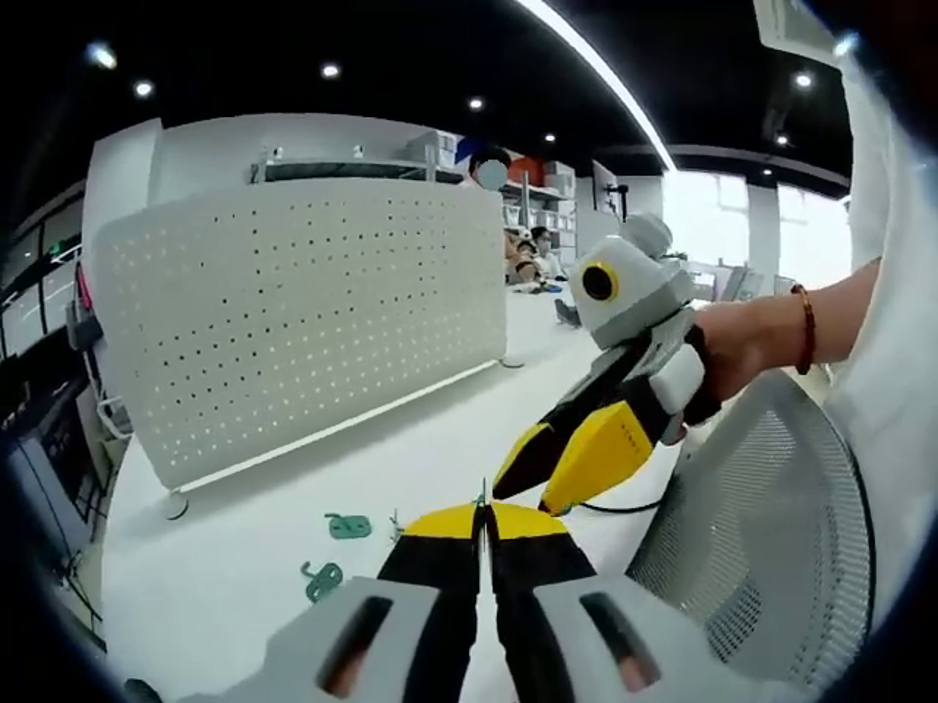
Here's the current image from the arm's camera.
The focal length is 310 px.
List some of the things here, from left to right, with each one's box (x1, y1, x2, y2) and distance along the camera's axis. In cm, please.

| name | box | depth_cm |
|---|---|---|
| white pegboard panel | [91, 179, 506, 488] | 30.7 |
| green plastic hook | [300, 562, 343, 603] | 18.4 |
| green plastic hook | [324, 513, 372, 539] | 25.8 |

